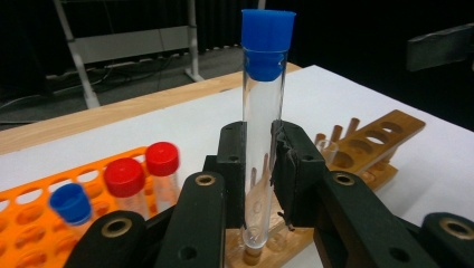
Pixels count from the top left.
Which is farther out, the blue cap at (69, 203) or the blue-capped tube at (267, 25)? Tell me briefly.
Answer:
Probably the blue cap.
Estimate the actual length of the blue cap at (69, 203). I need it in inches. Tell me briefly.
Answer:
Approximately 0.9 inches.
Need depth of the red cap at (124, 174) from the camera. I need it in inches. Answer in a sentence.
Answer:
The camera is 5.0 inches from the red cap at (124, 174).
